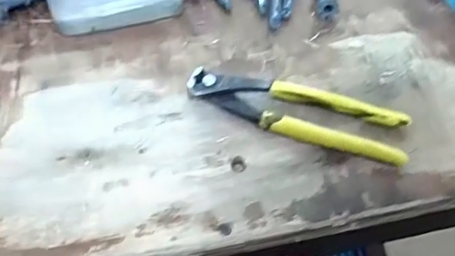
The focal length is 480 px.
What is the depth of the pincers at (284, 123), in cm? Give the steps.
Opposite edges: (189, 96), (402, 150)
True size ≈ 16.6 cm
Size in pixels = √((402 - 189)² + (150 - 96)²) = 220 px
Depth = focal length × true size / size in pixels = 480 × 16.6 / 220 = 36.2 cm
